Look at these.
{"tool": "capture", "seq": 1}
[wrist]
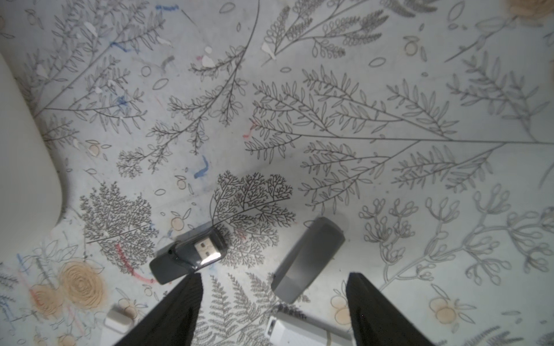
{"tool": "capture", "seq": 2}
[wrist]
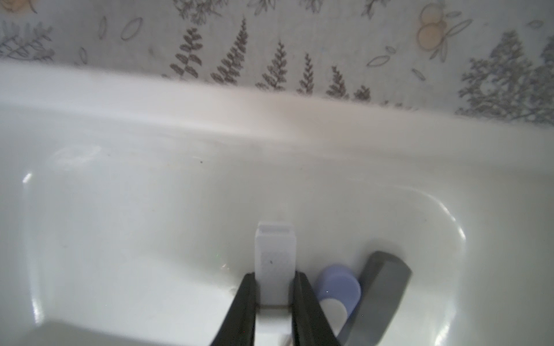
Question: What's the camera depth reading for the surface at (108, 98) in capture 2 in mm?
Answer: 91

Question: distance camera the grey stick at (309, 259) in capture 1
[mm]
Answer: 115

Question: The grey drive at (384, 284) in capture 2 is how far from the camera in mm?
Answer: 92

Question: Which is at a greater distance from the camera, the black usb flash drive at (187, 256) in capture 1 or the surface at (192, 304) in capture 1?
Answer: black usb flash drive at (187, 256) in capture 1

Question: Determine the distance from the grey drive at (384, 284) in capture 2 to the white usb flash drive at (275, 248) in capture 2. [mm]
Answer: 55

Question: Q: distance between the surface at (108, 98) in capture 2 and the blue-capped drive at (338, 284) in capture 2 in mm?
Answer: 135

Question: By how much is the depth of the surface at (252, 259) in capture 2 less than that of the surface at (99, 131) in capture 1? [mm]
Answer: 30

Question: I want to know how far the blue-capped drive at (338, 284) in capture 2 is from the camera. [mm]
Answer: 90

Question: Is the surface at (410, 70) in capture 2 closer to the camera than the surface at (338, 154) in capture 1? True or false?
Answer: true

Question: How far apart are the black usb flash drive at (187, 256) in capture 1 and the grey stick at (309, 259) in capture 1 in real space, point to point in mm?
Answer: 75

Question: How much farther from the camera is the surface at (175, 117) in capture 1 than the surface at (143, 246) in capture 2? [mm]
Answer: 20

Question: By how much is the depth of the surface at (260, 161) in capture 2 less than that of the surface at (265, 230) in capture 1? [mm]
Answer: 32

